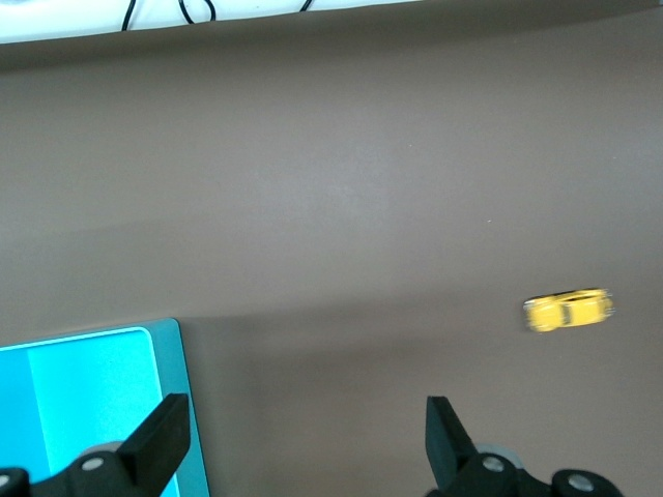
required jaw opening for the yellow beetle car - 46 millimeters
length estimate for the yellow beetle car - 122 millimeters
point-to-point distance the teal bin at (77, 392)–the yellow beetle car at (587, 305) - 727 millimeters
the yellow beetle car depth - 554 millimeters
